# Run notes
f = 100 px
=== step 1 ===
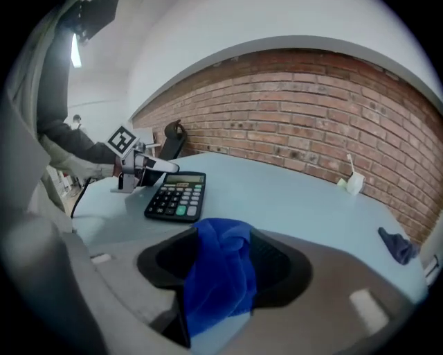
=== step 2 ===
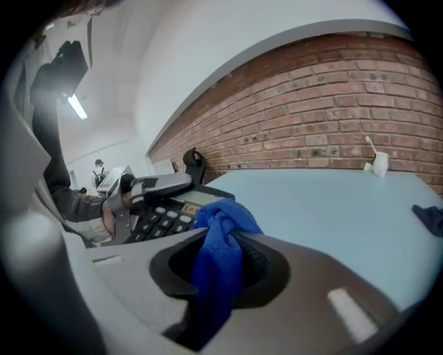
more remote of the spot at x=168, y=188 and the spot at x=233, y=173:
the spot at x=233, y=173
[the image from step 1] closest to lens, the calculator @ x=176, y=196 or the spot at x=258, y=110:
the calculator @ x=176, y=196
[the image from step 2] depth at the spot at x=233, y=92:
589 mm
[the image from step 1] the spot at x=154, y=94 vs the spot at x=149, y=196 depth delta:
690 mm
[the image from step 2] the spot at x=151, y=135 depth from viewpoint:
1572 mm
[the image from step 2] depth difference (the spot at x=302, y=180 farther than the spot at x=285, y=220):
156 mm
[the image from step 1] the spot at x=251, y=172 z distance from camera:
466 mm
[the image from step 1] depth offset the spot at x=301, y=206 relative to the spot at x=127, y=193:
41 mm
